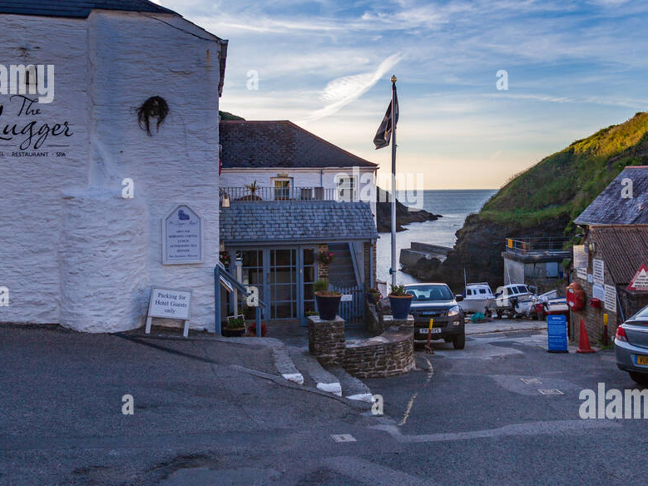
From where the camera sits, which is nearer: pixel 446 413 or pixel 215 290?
pixel 446 413

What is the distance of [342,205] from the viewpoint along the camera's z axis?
18548 mm

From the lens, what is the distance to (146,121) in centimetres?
1318

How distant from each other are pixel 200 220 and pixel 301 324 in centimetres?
479

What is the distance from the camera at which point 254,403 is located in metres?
8.61

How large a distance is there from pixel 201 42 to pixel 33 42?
10.1 ft

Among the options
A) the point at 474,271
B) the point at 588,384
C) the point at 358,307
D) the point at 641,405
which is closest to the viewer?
the point at 641,405

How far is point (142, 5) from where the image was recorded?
1327 cm

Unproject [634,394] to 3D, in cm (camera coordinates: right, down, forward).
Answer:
(467, 228, 939)

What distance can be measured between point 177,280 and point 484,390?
6.42 meters

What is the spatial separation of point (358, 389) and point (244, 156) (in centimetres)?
2513

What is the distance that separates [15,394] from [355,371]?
5879 millimetres

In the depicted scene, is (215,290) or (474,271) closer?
(215,290)

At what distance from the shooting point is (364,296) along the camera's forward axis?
1762 cm

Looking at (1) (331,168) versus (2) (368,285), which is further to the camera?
(1) (331,168)

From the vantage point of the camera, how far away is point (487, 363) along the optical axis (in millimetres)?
13851

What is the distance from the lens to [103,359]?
401 inches

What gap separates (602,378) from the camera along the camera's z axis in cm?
1120

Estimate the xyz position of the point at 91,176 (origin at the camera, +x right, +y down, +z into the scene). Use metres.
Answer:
(-4.37, -1.26, 12.59)

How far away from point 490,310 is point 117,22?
29.5 metres

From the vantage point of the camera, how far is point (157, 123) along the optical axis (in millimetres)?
13256

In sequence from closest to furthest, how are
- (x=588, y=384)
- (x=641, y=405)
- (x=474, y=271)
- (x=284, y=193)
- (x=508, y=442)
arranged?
(x=508, y=442) → (x=641, y=405) → (x=588, y=384) → (x=284, y=193) → (x=474, y=271)

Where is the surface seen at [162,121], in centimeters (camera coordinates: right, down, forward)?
(-323, -245, 1327)
